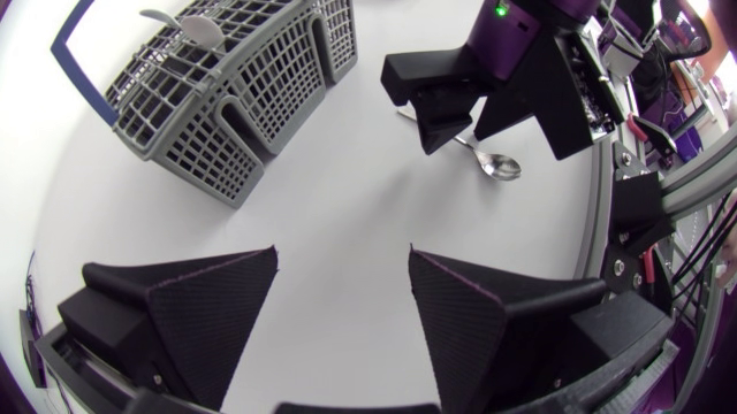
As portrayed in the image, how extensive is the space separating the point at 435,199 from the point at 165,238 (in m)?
0.27

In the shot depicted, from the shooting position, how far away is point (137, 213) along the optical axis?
0.23m

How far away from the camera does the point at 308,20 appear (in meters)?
0.17

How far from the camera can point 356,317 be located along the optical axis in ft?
0.61

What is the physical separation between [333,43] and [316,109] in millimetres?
70

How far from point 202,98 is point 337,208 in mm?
136

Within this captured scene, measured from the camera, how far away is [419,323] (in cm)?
18.0

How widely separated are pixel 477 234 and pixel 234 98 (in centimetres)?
21.3

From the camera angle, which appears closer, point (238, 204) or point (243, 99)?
point (243, 99)

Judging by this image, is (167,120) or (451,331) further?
(167,120)

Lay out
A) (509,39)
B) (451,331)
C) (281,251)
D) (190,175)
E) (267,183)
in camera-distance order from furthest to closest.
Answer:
1. (267,183)
2. (281,251)
3. (190,175)
4. (509,39)
5. (451,331)

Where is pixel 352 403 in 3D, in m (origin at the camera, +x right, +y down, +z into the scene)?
(-0.004, 0.176, 0.159)

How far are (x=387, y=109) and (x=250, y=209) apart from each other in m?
0.16

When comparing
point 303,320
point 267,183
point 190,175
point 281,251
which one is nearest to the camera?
point 190,175

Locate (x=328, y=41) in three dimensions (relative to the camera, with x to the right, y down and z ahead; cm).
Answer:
(-2.5, -12.8, 20.3)

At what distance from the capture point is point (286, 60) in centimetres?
18.0

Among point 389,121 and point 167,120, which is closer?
point 167,120

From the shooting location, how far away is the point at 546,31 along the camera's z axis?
0.08 metres

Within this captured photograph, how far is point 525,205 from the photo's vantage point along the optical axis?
0.20 metres

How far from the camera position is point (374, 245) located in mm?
205

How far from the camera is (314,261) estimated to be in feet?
0.67

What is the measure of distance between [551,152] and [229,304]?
0.30 metres

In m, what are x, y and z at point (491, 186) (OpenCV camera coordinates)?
(0.120, -0.001, 0.214)
